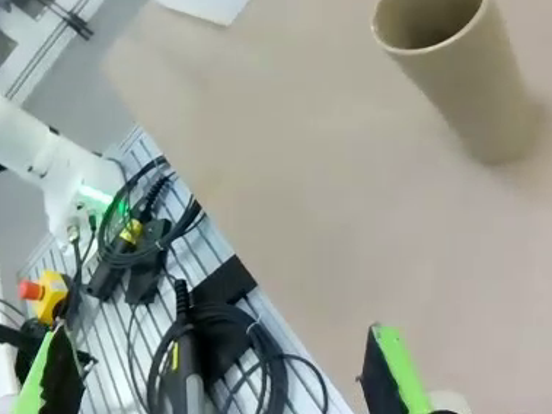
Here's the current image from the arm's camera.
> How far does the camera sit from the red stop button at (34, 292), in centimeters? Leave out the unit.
89.3
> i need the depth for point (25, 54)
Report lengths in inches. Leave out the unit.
146.7
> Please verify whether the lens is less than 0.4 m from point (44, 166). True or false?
false
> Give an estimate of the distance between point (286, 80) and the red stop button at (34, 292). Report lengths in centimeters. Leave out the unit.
61.3
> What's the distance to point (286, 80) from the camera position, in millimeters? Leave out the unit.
629
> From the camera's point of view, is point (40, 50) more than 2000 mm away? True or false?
true
